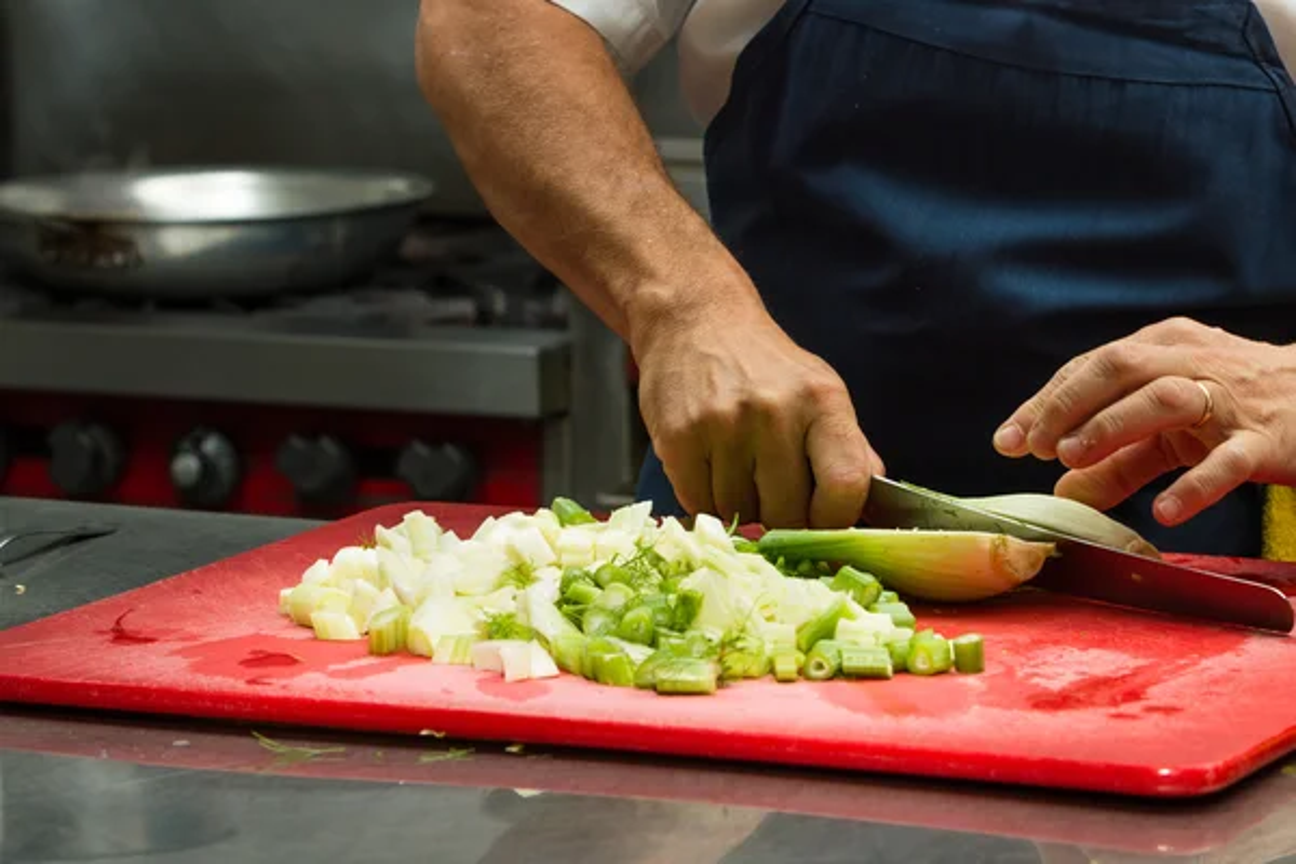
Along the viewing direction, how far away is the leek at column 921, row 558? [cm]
181.5 cm or so.
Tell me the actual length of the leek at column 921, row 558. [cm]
I make the leek at column 921, row 558 about 15.5 cm.
